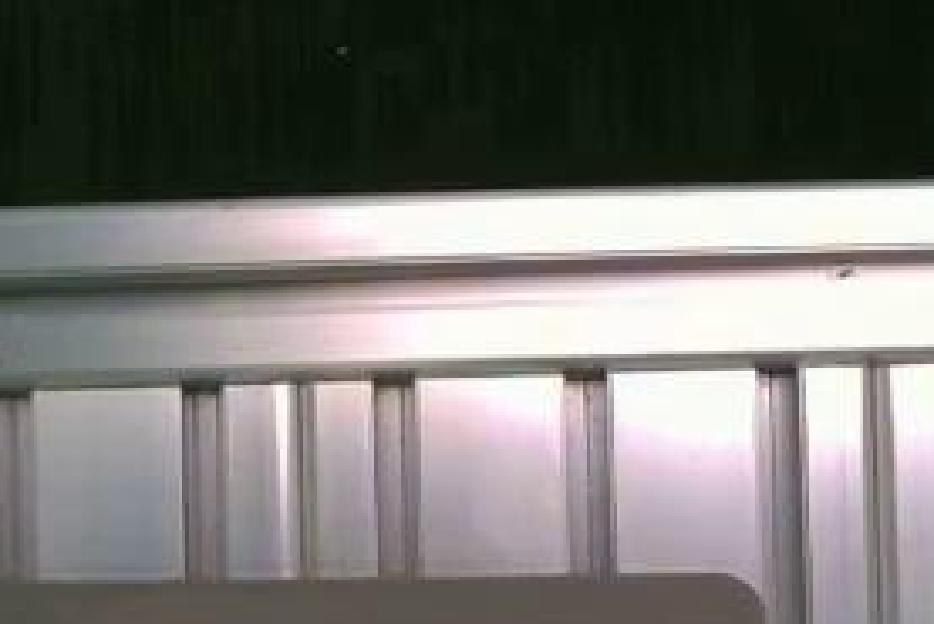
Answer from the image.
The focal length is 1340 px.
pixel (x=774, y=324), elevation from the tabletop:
0.0 centimetres
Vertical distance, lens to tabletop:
27.5 centimetres
